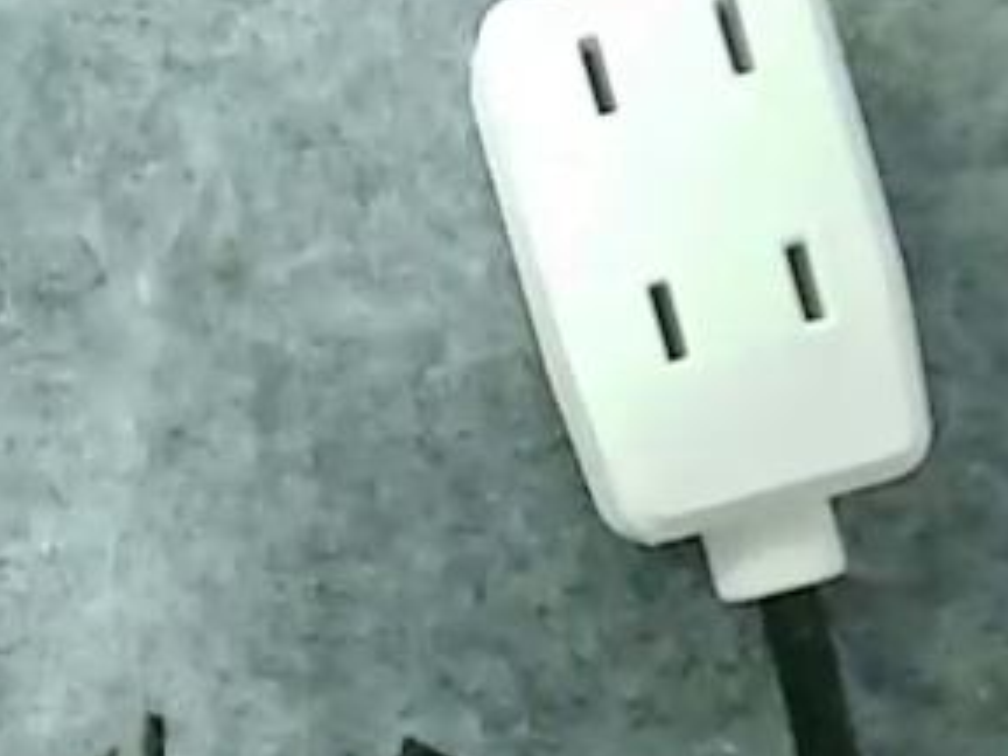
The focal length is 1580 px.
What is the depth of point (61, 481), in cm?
14.3
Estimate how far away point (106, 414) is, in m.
0.14
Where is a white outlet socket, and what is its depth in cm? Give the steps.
Position in the image: (698, 239)
Endpoints: (528, 298), (884, 196)
Apparent size = sqrt((884 - 528)**2 + (298 - 196)**2) = 370 px
Real size ~ 2.8 cm
Distance = focal length * real size / apparent size = 1580 * 2.8 / 370 = 12.0 cm
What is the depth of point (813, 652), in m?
0.13
